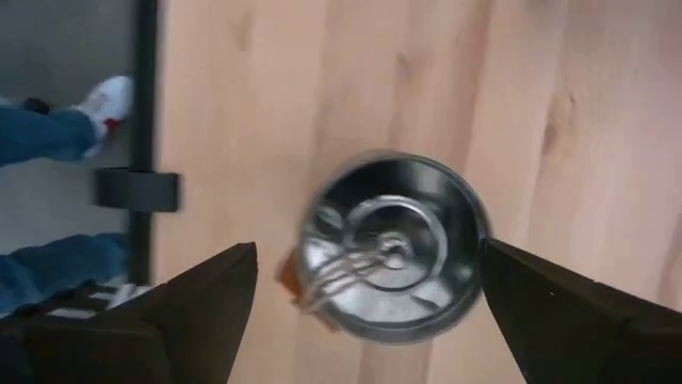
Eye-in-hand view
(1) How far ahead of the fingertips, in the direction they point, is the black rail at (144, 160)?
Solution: 126 millimetres
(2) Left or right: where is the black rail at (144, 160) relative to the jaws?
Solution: left
